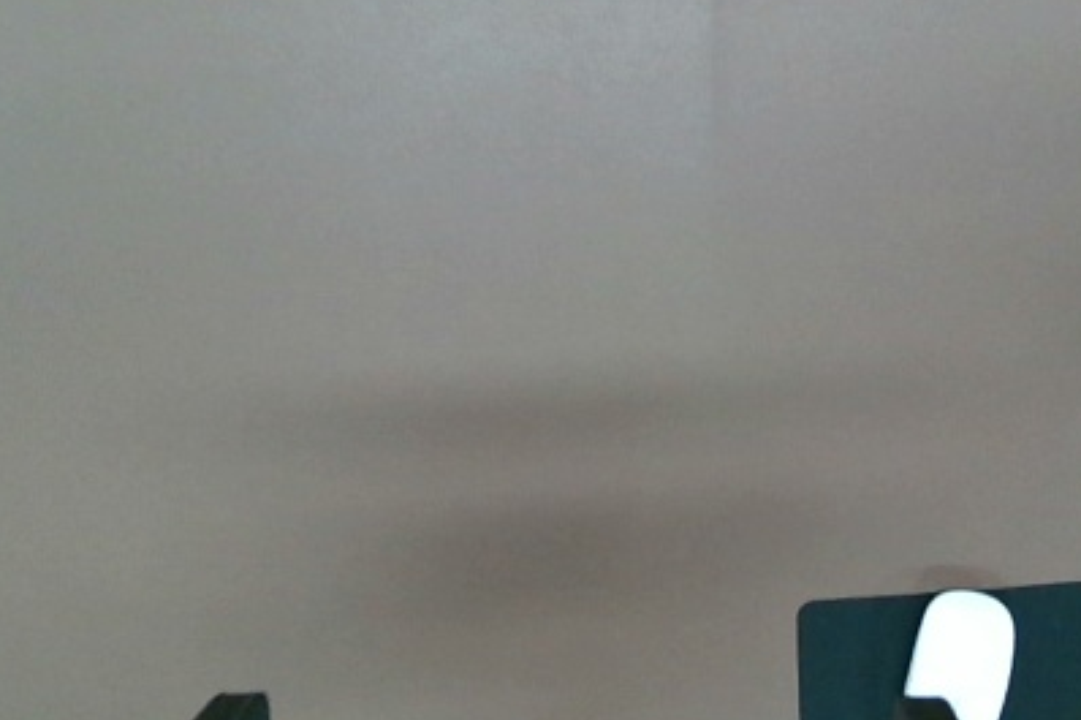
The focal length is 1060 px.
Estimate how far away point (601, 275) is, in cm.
59.1
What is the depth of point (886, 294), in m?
0.600
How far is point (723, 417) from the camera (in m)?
0.608
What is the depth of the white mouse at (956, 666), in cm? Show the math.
Physical size ≈ 6.0 cm
Endpoints: (914, 654), (1008, 681)
Size in the image = √((1008 - 914)² + (681 - 654)²) = 98 px
Depth = focal length · physical size / size in the image = 1060 · 6.0 / 98 = 64.9 cm
